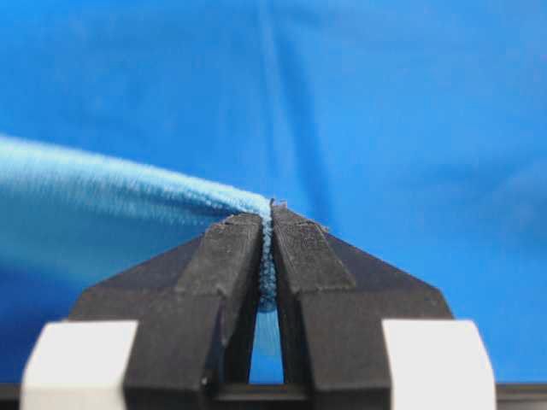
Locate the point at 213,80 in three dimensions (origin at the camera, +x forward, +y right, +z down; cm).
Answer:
(34.4, -3.2, -7.6)

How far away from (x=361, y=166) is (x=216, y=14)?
14.6 cm

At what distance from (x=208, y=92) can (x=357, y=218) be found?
122mm

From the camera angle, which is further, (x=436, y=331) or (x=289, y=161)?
(x=289, y=161)

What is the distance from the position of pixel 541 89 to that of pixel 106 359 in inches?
13.07

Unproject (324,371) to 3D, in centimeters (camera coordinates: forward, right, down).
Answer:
(7.5, 0.8, 2.4)

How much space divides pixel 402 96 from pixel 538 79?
3.36 inches

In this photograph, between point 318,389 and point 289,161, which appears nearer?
point 318,389

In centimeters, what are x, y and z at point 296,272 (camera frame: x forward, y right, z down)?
(10.5, 0.6, 1.4)

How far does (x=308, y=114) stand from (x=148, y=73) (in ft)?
0.35

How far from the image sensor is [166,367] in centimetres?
7.4

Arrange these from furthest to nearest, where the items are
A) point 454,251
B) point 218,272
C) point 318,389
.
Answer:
point 454,251, point 218,272, point 318,389

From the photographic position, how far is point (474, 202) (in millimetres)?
302

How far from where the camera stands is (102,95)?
0.34 metres

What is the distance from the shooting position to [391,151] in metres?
0.32

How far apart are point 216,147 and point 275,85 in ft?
0.18

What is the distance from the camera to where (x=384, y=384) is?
73 millimetres

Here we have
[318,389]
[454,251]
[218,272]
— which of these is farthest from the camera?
[454,251]

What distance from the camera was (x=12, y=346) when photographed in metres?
0.28

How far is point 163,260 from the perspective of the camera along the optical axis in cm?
10.9

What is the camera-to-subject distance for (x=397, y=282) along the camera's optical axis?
0.10 meters

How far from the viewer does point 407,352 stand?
75mm

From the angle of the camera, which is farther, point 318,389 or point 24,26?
point 24,26
